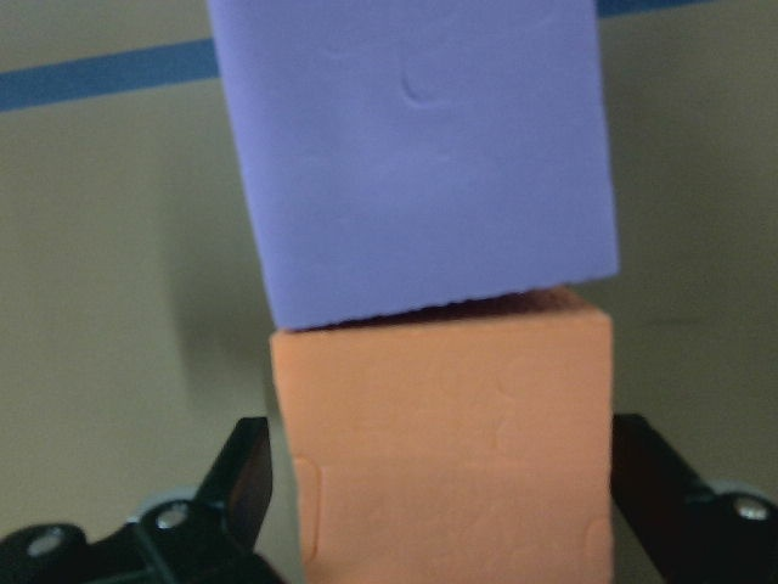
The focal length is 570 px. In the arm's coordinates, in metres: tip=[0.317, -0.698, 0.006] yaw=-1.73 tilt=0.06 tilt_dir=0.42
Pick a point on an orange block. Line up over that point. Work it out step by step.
Orange block: pixel (451, 450)
Spot straight below the gripper: (439, 428)
Error right in the picture ≈ 0.002 m
Error up in the picture ≈ 0.018 m (measured in the arm's xy plane; from this camera angle, the point appears below the landing spot)
Picture right, in the arm's axes = (cos(yaw), sin(yaw)) = (cos(-1.73), sin(-1.73)) = (-0.159, -0.987)
Picture up, in the arm's axes = (-sin(yaw), cos(yaw)) = (0.987, -0.159)
Move = error right · picture right + error up · picture up = 0.002 · (-0.159, -0.987) + 0.018 · (0.987, -0.159) = (0.017, -0.005) m
Goal = tip + move = (0.317, -0.698) + (0.017, -0.005) = (0.334, -0.703) m
Length of the move = √(0.017² + (-0.005)²) = 0.018 m
Lined up before moving (within 0.02 m)? 0.018 < 0.02, so yes
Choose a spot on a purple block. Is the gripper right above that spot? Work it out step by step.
Purple block: pixel (419, 146)
Spot straight below the gripper: (439, 428)
Error right in the picture ≈ -0.003 m
Error up in the picture ≈ 0.071 m
Picture right, in the arm's axes = (cos(yaw), sin(yaw)) = (cos(-1.73), sin(-1.73)) = (-0.159, -0.987)
Picture up, in the arm's axes = (-sin(yaw), cos(yaw)) = (0.987, -0.159)
Move = error right · picture right + error up · picture up = -0.003 · (-0.159, -0.987) + 0.071 · (0.987, -0.159) = (0.071, -0.008) m
Goal = tip + move = (0.317, -0.698) + (0.071, -0.008) = (0.388, -0.706) m
Length of the move = √(0.071² + (-0.008)²) = 0.071 m
Lined up (within 0.02 m)? 0.071 ≥ 0.02, so no
